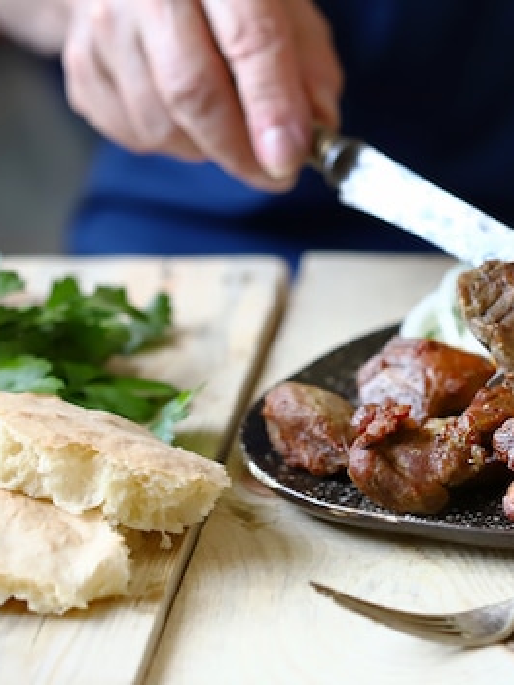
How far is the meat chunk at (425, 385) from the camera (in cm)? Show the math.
Edge pixels: (363, 364), (474, 396)
Actual span ≈ 4.5 cm
Span in pixels = √((474 - 363)² + (396 - 364)²) = 116 px
Focal length ≈ 2490 px
Depth = focal length × actual span / span in pixels = 2490 × 4.5 / 116 = 96.6 cm
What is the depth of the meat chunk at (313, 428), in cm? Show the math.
Edge pixels: (313, 386), (314, 474)
Actual span ≈ 3.4 cm
Span in pixels = √((314 - 313)² + (474 - 386)²) = 88 px
Depth = focal length × actual span / span in pixels = 2490 × 3.4 / 88 = 96.2 cm
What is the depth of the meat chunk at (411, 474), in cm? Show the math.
Edge pixels: (399, 405), (399, 512)
Actual span ≈ 4.0 cm
Span in pixels = 512 - 405 = 107 px
Depth = focal length × actual span / span in pixels = 2490 × 4.0 / 107 = 93.1 cm
